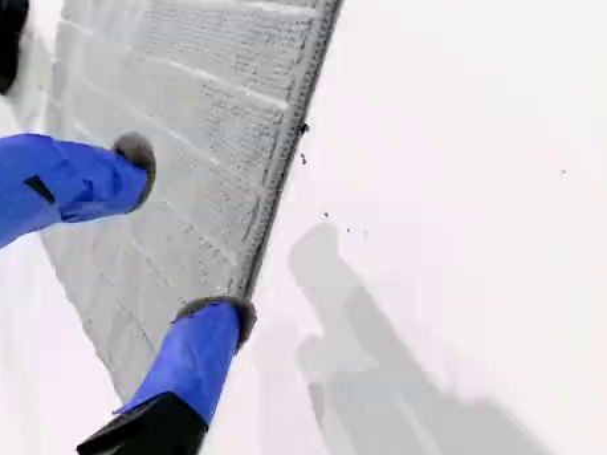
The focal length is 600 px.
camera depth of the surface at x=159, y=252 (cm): 22.2
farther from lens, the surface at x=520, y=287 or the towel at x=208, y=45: towel at x=208, y=45
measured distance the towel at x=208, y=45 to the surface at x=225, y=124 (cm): 3.7
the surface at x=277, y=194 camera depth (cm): 16.9
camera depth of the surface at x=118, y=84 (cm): 28.8
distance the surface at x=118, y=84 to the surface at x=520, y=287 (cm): 23.6
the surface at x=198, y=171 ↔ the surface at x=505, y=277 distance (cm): 12.5
